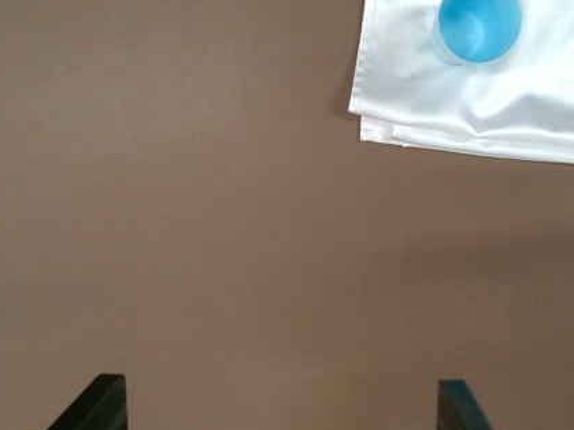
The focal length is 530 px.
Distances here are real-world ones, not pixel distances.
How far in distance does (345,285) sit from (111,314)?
27.3 centimetres

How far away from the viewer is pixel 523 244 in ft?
1.872

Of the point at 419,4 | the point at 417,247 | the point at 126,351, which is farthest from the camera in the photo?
the point at 126,351

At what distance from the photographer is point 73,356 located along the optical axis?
25.25 inches

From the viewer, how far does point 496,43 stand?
1.523 ft

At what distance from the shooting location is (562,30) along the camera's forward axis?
1.731 ft

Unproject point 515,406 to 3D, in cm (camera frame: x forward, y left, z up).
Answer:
(60.3, -26.5, -22.1)

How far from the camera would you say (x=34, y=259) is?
0.625 meters

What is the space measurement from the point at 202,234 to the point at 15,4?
1.040ft

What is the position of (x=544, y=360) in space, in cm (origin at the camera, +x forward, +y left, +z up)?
(59.0, -29.4, -16.7)

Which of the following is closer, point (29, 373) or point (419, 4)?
point (419, 4)

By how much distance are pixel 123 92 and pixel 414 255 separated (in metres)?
0.365

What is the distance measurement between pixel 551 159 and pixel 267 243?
1.048ft

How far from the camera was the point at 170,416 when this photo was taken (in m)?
0.644

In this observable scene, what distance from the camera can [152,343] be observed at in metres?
0.629

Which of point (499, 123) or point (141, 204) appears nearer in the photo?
point (499, 123)

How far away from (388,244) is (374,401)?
18.8 centimetres

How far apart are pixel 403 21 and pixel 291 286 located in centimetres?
31.2

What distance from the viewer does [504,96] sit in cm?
53.9

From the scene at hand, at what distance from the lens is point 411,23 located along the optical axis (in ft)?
1.774

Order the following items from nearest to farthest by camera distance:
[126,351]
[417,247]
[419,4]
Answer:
[419,4], [417,247], [126,351]

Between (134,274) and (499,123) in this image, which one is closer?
(499,123)

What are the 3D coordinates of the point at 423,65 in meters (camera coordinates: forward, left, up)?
(0.543, -0.143, 0.157)
